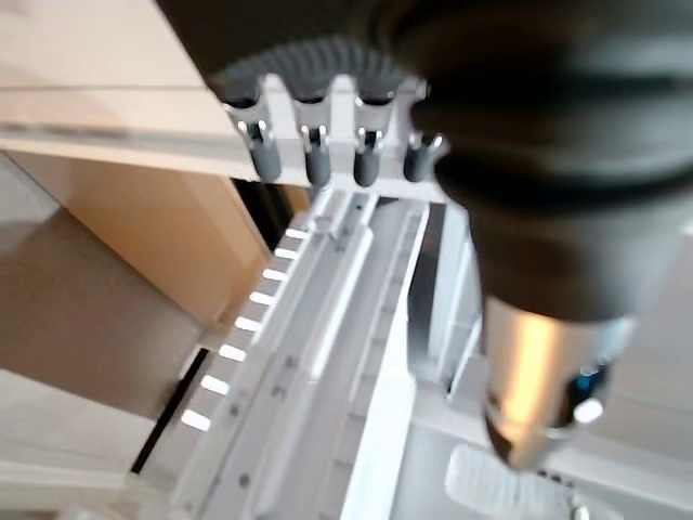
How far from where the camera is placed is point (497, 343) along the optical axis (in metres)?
0.097

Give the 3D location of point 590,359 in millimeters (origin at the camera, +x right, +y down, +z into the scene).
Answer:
(58, 20, 84)

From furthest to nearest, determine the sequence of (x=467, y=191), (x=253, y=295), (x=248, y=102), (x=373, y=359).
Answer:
(x=253, y=295) > (x=373, y=359) > (x=248, y=102) > (x=467, y=191)

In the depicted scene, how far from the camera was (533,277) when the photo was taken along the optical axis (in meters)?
0.068

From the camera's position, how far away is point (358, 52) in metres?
0.071

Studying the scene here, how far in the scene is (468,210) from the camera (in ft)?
0.225

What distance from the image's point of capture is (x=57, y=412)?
772mm

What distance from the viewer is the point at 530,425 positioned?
120mm

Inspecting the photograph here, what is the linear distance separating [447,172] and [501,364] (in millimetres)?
63

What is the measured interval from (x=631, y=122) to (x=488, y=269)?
3.7cm

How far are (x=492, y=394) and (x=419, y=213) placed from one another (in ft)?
0.932

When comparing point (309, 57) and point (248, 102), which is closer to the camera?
point (309, 57)

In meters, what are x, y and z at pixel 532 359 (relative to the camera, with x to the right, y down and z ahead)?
(0.047, 0.021, 0.090)

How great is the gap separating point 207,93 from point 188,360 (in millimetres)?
986

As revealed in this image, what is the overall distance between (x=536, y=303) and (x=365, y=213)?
0.340 metres

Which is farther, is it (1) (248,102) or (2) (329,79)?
(1) (248,102)

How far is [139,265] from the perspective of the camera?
903mm

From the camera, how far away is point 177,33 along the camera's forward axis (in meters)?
0.075

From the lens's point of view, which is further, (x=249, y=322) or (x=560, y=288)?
(x=249, y=322)

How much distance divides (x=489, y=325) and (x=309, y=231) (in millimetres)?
323

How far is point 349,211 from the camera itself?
412 millimetres

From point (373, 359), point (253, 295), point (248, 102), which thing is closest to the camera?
point (248, 102)

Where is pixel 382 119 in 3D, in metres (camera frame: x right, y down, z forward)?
(0.013, -0.073, 0.157)
